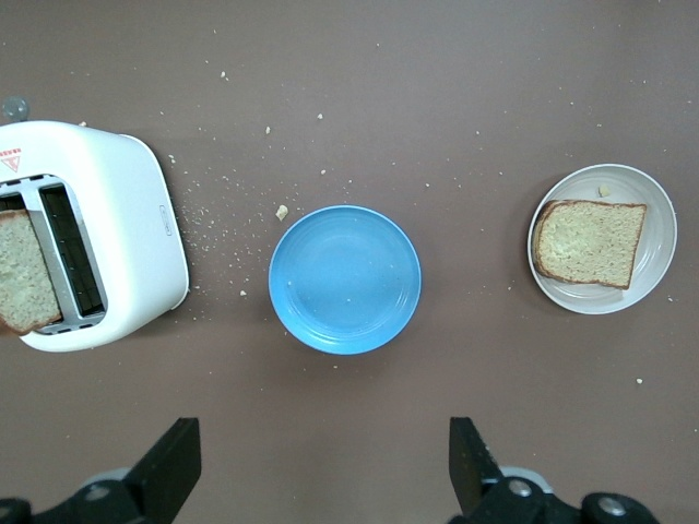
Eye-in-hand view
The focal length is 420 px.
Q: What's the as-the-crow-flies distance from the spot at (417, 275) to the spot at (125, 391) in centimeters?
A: 44.0 centimetres
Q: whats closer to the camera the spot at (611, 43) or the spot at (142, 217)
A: the spot at (142, 217)
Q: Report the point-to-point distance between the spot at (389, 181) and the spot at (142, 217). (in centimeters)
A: 29.7 centimetres
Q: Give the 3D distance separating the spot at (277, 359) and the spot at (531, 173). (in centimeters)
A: 42.4 centimetres
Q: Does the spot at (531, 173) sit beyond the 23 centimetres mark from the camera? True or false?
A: true
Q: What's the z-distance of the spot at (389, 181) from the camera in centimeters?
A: 55.2 centimetres
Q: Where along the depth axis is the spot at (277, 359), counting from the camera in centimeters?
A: 58.9 centimetres
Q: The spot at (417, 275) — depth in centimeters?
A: 55.2 centimetres
